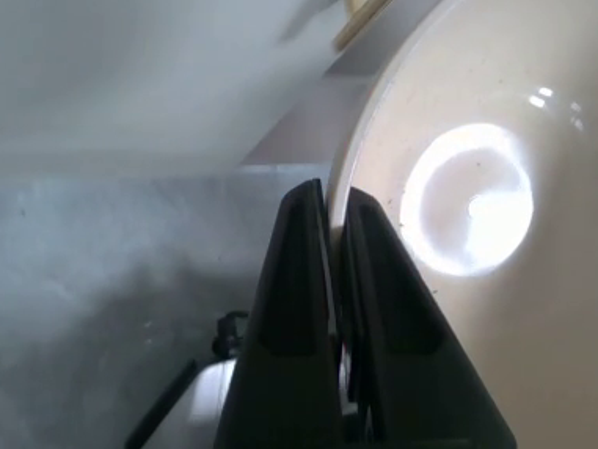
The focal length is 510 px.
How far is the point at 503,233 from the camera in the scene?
0.191 m

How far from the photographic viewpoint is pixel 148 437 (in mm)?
571

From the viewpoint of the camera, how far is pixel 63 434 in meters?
0.727

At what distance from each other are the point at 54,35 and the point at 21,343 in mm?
537

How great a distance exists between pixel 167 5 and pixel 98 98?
6.25 inches

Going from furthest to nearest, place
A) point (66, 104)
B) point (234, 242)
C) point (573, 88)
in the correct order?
point (234, 242) → point (66, 104) → point (573, 88)

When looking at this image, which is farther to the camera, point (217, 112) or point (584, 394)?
point (217, 112)

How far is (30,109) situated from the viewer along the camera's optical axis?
45.0 centimetres

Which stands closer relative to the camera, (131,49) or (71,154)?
(131,49)

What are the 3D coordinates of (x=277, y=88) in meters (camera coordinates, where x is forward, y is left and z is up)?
(0.479, 0.021, 0.127)

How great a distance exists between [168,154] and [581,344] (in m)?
0.558

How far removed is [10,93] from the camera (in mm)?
412

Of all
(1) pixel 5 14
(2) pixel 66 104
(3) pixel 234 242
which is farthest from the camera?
(3) pixel 234 242

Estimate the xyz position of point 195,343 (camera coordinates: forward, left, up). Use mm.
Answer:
(827, 168, -193)

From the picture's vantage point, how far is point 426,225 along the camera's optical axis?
0.183 meters

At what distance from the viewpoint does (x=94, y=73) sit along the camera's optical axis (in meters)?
0.398

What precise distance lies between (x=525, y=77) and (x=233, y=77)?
316 mm

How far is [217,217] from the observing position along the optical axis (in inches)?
34.49

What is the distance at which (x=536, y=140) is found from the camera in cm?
18.2

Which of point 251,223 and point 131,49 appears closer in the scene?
point 131,49

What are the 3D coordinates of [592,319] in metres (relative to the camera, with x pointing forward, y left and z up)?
(0.188, -0.108, -0.035)

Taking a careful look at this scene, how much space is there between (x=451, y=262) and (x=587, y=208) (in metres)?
0.054

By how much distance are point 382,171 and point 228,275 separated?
725 millimetres
